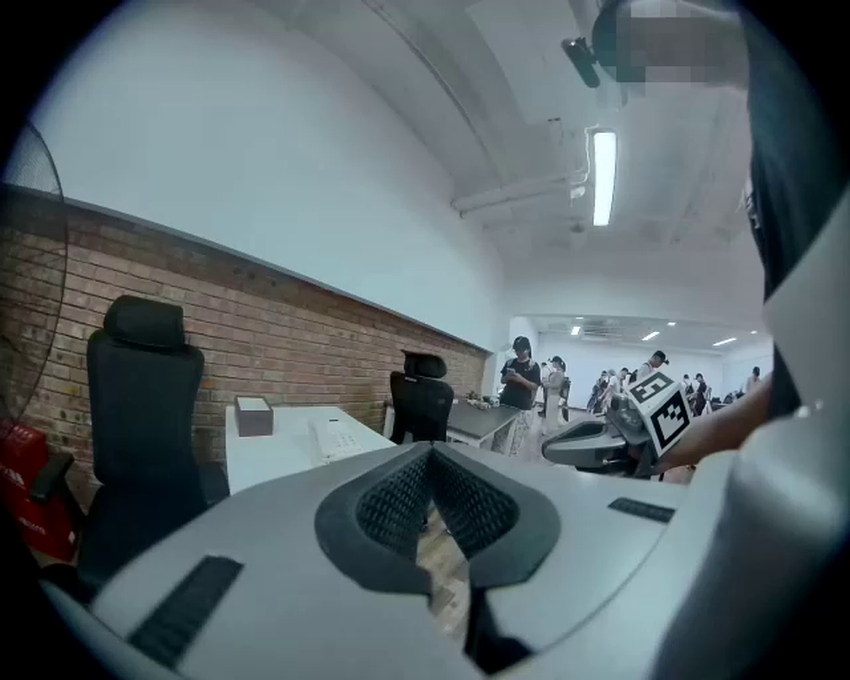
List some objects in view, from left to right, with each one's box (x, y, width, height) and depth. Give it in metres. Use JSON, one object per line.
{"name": "small grey box", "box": [235, 396, 39, 41], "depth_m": 0.553}
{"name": "white paper sheet", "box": [236, 397, 34, 13], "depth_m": 0.599}
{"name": "grey desk", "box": [384, 398, 137, 52], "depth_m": 1.279}
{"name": "black office chair", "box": [390, 352, 64, 92], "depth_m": 1.201}

